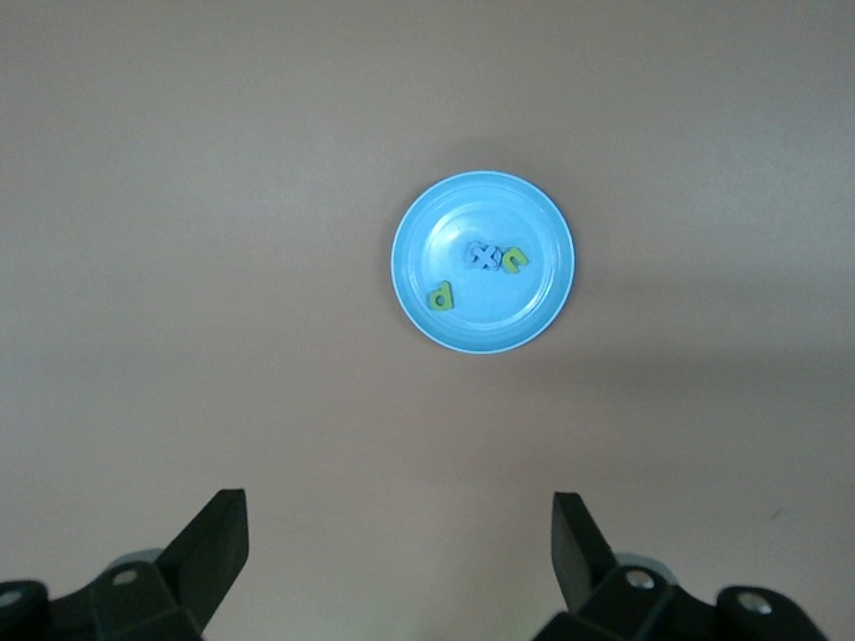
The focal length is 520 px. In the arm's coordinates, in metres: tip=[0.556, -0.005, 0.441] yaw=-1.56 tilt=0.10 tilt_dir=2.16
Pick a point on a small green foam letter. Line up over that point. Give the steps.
Small green foam letter: at (441, 301)
Spot straight below the gripper: (455, 325)
Gap right in the image: about -0.016 m
Gap up in the image: about 0.027 m
Image right, in the arm's axes = (cos(yaw), sin(yaw)) = (cos(-1.56), sin(-1.56)) = (0.011, -1.000)
Image up, in the arm's axes = (-sin(yaw), cos(yaw)) = (1.000, 0.011)
Move = gap right * image right + gap up * image up = -0.016 * (0.011, -1.000) + 0.027 * (1.000, 0.011) = (0.027, 0.016) m
Goal = tip + move = (0.556, -0.005) + (0.027, 0.016) = (0.583, 0.011) m
Length of the move = sqrt(0.027^2 + 0.016^2) = 0.031 m
Already lined up (within 0.02 m)? 0.031 >= 0.02, so no
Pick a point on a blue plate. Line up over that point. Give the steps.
Blue plate: at (482, 247)
Spot straight below the gripper: (455, 325)
Gap right in the image: about 0.032 m
Gap up in the image: about 0.088 m
Image right, in the arm's axes = (cos(yaw), sin(yaw)) = (cos(-1.56), sin(-1.56)) = (0.011, -1.000)
Image up, in the arm's axes = (-sin(yaw), cos(yaw)) = (1.000, 0.011)
Move = gap right * image right + gap up * image up = 0.032 * (0.011, -1.000) + 0.088 * (1.000, 0.011) = (0.088, -0.031) m
Goal = tip + move = (0.556, -0.005) + (0.088, -0.031) = (0.644, -0.036) m
Length of the move = sqrt(0.088^2 + (-0.031)^2) = 0.093 m
Already lined up (within 0.02 m)? 0.093 >= 0.02, so no
